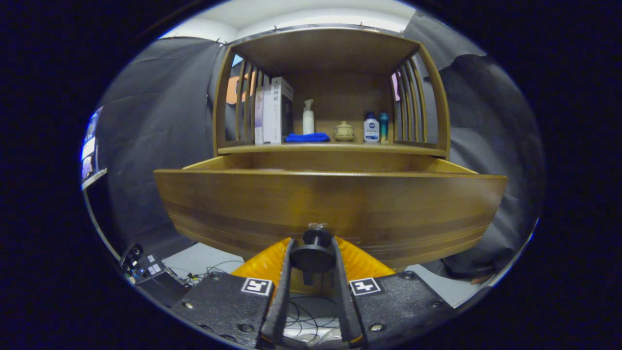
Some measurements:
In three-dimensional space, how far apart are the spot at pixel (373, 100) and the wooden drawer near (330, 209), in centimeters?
62.0 centimetres
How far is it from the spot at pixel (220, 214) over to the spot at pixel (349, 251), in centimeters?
13.0 centimetres
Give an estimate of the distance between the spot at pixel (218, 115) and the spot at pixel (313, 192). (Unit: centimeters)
35.8 centimetres
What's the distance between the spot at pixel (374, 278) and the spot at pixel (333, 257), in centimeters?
4.2 centimetres
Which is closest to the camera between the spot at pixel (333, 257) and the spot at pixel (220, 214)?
the spot at pixel (333, 257)
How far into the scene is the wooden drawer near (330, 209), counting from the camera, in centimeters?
12.8 centimetres
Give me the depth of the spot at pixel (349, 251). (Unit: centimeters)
10.9 centimetres
